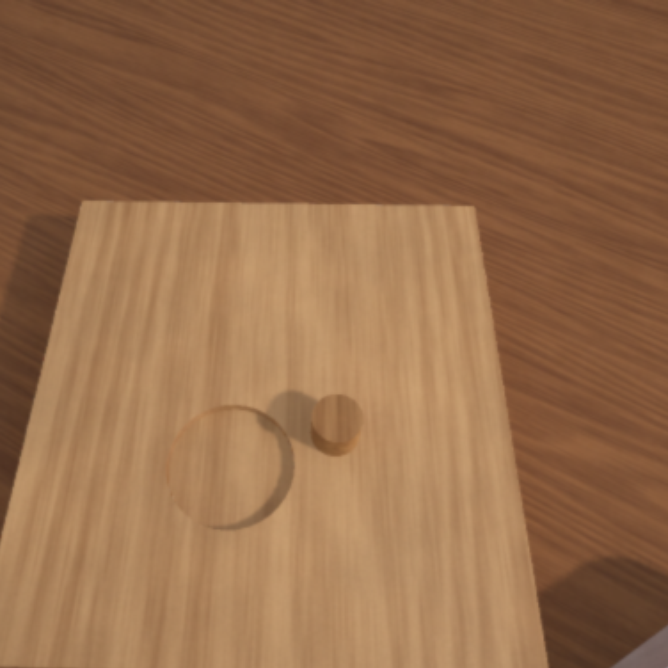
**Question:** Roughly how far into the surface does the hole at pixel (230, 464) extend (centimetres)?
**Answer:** 0.5 cm

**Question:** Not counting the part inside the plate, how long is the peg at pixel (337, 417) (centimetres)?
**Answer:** 1.7 cm

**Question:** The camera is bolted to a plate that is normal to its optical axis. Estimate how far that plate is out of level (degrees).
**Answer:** 29°

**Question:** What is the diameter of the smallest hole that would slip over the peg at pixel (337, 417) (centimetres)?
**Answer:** 2.0 cm

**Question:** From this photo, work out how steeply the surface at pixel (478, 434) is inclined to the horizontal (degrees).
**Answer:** 0°

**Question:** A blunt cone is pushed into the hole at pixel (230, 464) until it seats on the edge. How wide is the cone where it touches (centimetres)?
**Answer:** 5.2 cm

